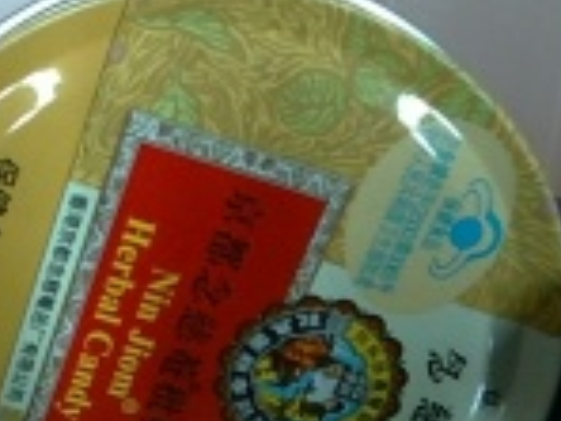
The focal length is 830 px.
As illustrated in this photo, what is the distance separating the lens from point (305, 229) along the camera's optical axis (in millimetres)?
69

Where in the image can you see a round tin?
(210, 297)

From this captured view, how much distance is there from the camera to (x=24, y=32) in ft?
0.206

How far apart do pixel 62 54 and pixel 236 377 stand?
31 mm

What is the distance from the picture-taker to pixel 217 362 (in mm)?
72

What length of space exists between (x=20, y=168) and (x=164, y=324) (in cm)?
1.8

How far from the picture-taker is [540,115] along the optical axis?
15.4 cm

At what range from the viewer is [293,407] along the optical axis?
74mm

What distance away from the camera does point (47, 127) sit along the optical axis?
63 millimetres

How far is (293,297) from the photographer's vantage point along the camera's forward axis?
0.071 meters

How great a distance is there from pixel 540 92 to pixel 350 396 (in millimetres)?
94

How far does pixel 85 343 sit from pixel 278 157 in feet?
0.075

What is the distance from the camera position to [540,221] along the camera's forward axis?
7.5 centimetres

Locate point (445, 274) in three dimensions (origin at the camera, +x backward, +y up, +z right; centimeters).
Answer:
(-7.3, -0.5, 1.3)

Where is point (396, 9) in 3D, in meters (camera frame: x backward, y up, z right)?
(-0.143, 0.033, 0.018)
